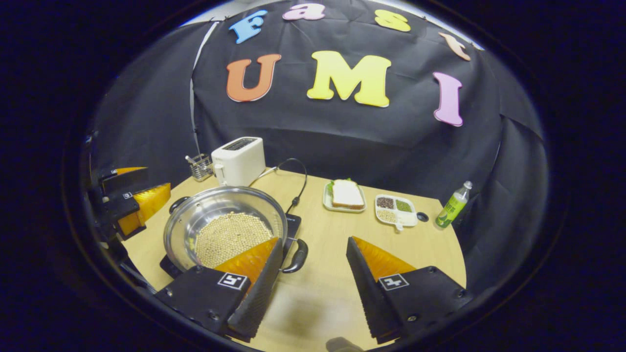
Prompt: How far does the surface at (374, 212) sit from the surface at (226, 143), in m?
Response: Approximately 0.839 metres.

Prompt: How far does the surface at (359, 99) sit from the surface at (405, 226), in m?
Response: Approximately 0.595 metres.

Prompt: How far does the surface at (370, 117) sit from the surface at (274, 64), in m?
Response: Approximately 0.534 metres.

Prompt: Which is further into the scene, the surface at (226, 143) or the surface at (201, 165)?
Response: The surface at (226, 143).

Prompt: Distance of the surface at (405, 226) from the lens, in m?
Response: Approximately 0.440 metres.

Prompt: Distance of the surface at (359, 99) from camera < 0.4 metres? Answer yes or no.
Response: No.

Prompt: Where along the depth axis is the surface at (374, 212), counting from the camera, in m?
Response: Approximately 0.503 metres.

